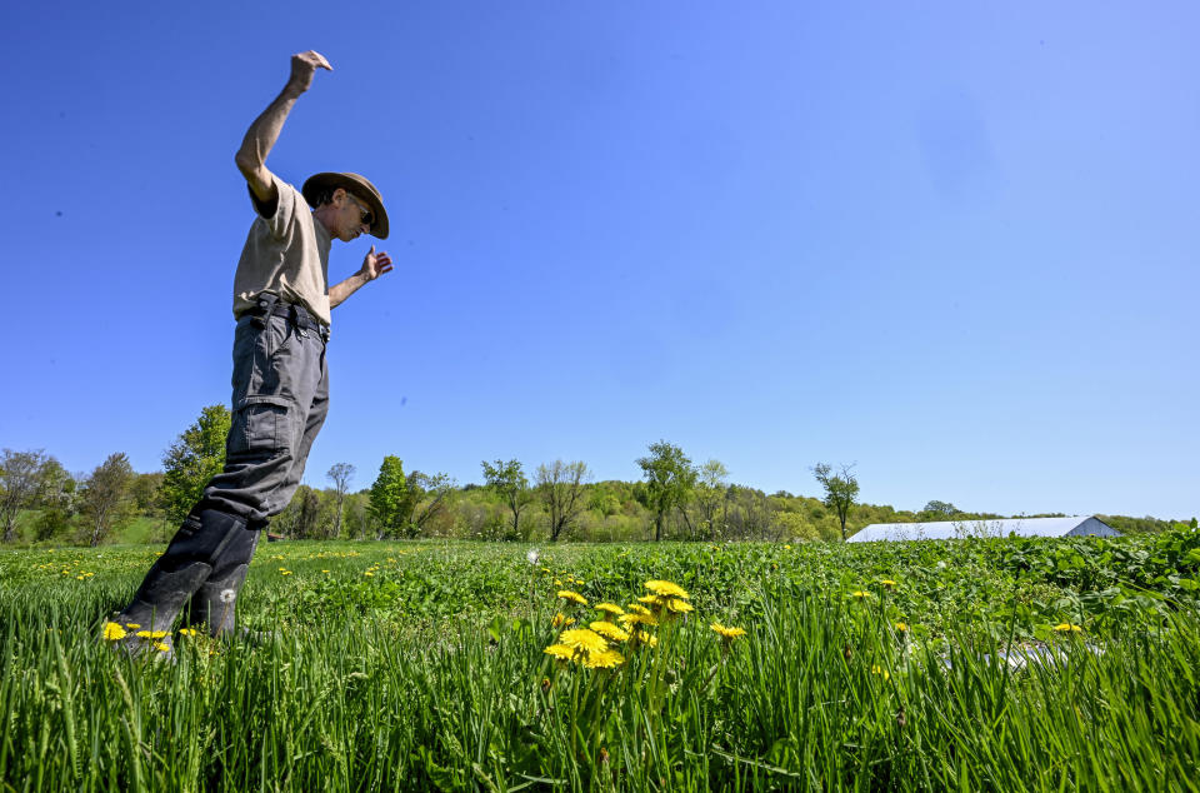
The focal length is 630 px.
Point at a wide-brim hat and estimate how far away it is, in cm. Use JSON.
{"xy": [354, 188], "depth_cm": 231.8}
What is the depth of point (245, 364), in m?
1.816
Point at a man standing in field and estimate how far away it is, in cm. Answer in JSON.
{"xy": [265, 377], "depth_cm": 180.7}
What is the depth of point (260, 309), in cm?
187.4
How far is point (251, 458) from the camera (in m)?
1.767
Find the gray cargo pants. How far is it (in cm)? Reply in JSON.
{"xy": [246, 473], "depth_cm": 172.4}
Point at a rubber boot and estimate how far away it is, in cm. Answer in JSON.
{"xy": [178, 577], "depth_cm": 159.0}
